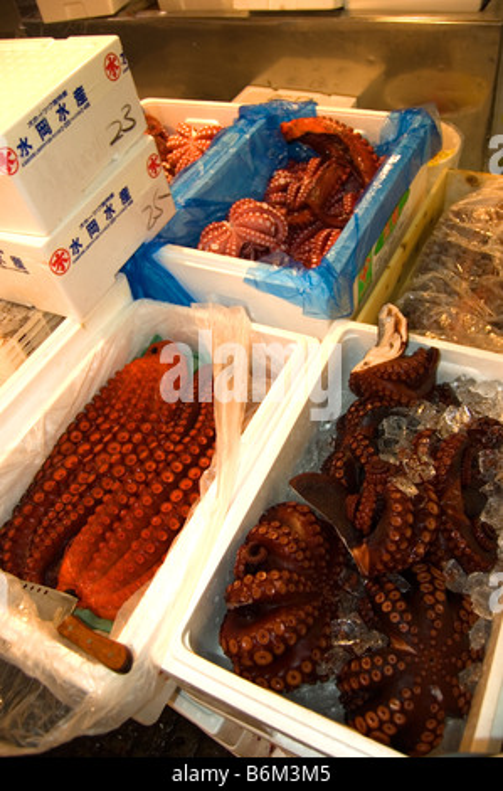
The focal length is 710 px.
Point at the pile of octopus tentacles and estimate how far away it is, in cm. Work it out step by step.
Pixel: (300, 199)
Edges: (232, 256), (365, 138)
Size in pixels = √((365 − 232)² + (256 − 138)²) = 178 px
True size ≈ 33.3 cm
Distance from the camera = focal length × true size ÷ size in pixels = 710 × 33.3 ÷ 178 = 132.8 cm
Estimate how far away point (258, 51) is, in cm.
166.4
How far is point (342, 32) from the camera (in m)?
1.531
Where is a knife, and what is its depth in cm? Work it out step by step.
Pixel: (76, 626)
Edges: (2, 573), (128, 670)
Size in pixels = √((128 − 2)² + (670 − 573)²) = 159 px
True size ≈ 18.8 cm
Distance from the camera = focal length × true size ÷ size in pixels = 710 × 18.8 ÷ 159 = 83.9 cm
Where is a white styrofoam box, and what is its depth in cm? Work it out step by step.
Pixel: (241, 271)
Edges: (164, 265), (423, 197)
Size in pixels = √((423 − 164)² + (265 − 197)²) = 268 px
True size ≈ 45.3 cm
Distance from the camera = focal length × true size ÷ size in pixels = 710 × 45.3 ÷ 268 = 120.0 cm
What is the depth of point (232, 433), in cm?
102.6
